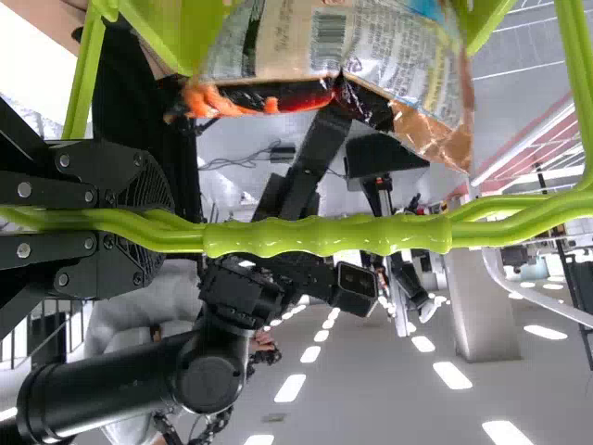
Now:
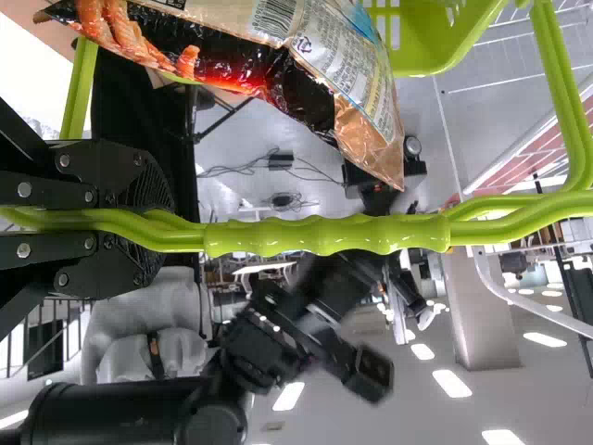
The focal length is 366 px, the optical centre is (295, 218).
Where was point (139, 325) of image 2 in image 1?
[141, 318]
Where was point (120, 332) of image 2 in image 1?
[123, 324]
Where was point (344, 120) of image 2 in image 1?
moved
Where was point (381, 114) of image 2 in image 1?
moved
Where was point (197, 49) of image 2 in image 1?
moved
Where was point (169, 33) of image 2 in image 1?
moved
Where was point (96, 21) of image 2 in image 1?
moved
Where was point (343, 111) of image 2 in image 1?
moved
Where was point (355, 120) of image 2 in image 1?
moved
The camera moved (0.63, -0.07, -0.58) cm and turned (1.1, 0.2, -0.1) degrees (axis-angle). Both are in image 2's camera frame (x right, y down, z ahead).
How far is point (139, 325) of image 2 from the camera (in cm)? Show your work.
In image 1: (141, 318)
Lens distortion: small
With the camera's turn undone = (141, 318) rotated by (-1.1, -0.2, 0.1) degrees = (138, 325)
Disparity in x = 138 − 139 = -1 px, too small to triangulate
Depth ≈ 117.2 cm
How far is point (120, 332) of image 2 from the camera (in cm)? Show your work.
In image 1: (123, 324)
Lens distortion: small
With the camera's turn undone = (123, 324) rotated by (-1.1, -0.2, 0.1) degrees = (120, 332)
Disparity in x = 120 − 120 = 0 px, too small to triangulate
Depth ≈ 115.5 cm
